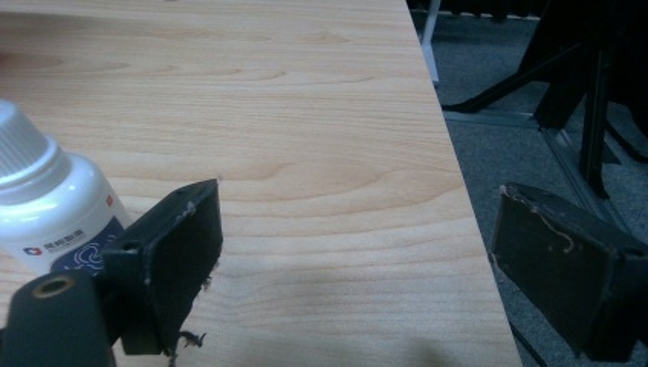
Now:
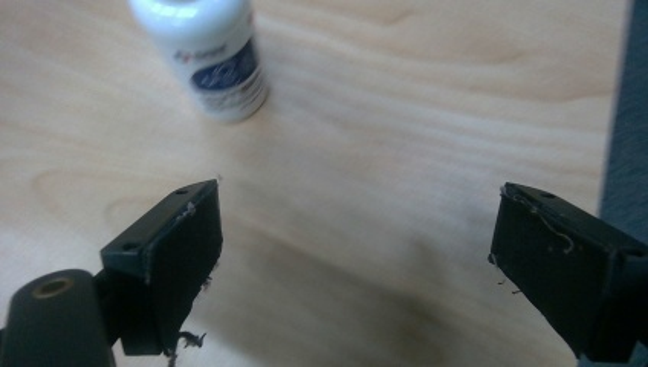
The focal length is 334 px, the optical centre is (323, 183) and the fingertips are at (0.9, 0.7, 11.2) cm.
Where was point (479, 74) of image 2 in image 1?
[352, 197]
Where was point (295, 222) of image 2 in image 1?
out of view
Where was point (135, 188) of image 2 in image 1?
out of view
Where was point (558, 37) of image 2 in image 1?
[406, 155]
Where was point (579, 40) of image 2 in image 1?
[423, 153]
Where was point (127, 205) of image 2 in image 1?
out of view
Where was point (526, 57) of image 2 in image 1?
[387, 175]
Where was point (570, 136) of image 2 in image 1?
[446, 226]
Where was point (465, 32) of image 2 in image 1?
[332, 168]
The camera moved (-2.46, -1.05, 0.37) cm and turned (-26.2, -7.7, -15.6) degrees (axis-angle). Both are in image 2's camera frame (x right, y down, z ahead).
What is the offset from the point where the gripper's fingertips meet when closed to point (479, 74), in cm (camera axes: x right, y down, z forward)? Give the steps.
In image 1: (352, 197)
Lens distortion: small
Corrected for the turn = (352, 197) rotated by (26.2, 7.7, 15.6) degrees = (420, 51)
Shift in x = 420 − 479 = -59 px
Pixels from centre = 420 − 323 = 97 px
Depth = (focal length × move right − pixels from centre × move ahead) ÷ shift = (334 × (-2.46) − 97 × 0.37) ÷ (-59) = (-821.64 − 35.89) ÷ (-59) = -857.53 ÷ (-59) = 14.5 cm
Right of the camera = (x − centre x) × depth ÷ focal length = (479 − 323) × 14.5 ÷ 334 = 6.8 cm
Down from the camera = (y − centre y) × depth ÷ focal length = (74 − 183) × 14.5 ÷ 334 = -4.7 cm
From the fingertips = (right, down, depth) − fingertips = (6.8, -4.7, 14.5) − (0.9, 0.7, 11.2) = (5.9, -5.4, 3.3) cm
Between the fingers? no
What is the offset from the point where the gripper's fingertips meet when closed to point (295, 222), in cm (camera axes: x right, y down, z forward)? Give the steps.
In image 1: out of view, so can't triangulate
Depth ≈ 12.0 cm
Right of the camera = (x − centre x) × depth ÷ focal length = (295 − 323) × 12.0 ÷ 334 = -1.0 cm
Down from the camera = (y − centre y) × depth ÷ focal length = (222 − 183) × 12.0 ÷ 334 = 1.4 cm
From the fingertips = (right, down, depth) − fingertips = (-1.0, 1.4, 12.0) − (0.9, 0.7, 11.2) = (-1.9, 0.7, 0.8) cm
Between the fingers? maybe
